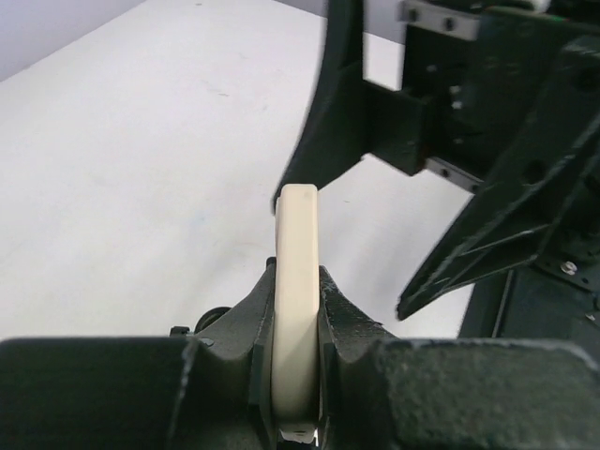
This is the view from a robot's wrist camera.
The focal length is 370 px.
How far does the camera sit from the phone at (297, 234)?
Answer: roughly 11 cm
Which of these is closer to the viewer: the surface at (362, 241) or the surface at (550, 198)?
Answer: the surface at (550, 198)
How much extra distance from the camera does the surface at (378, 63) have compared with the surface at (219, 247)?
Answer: roughly 21 cm
